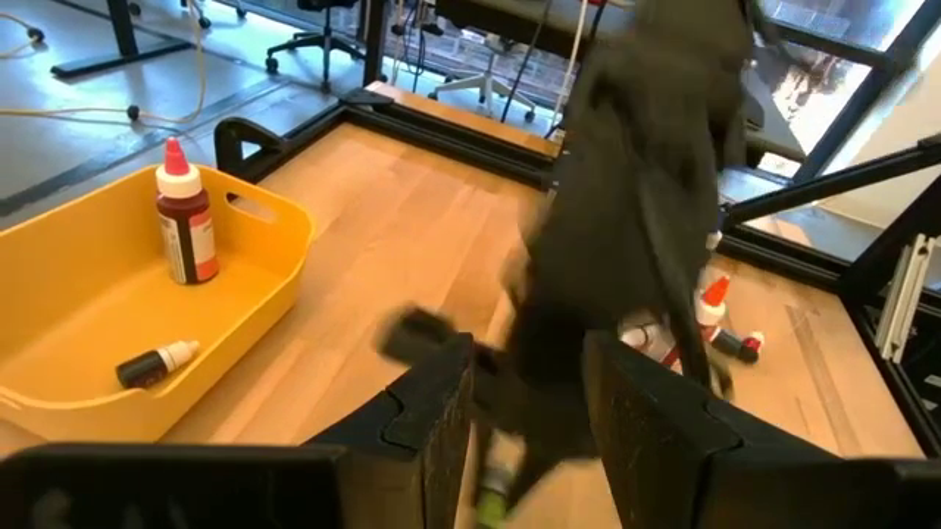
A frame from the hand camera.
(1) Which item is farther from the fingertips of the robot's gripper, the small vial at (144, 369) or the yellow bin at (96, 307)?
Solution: yellow bin
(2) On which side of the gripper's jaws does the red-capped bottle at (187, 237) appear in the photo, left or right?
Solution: left
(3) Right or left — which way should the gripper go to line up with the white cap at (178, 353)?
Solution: left
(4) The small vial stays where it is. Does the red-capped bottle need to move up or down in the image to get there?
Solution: down
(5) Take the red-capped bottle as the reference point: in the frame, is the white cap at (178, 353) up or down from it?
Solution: down
